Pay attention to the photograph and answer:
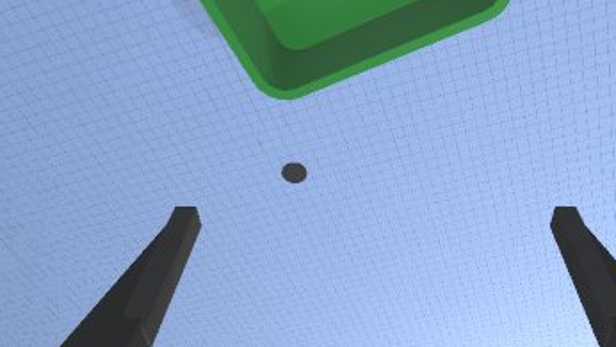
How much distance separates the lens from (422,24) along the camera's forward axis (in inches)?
10.37

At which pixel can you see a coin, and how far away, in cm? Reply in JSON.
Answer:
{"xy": [294, 173], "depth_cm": 39.4}

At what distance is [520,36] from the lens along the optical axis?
304 mm

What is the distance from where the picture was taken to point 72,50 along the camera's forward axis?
34.8 cm

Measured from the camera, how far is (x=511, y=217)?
1.330 ft

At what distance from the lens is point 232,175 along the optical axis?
0.403 meters

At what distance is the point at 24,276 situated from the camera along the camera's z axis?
1.639 feet

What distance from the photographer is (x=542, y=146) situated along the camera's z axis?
1.173ft

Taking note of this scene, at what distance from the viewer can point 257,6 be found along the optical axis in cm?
30.8
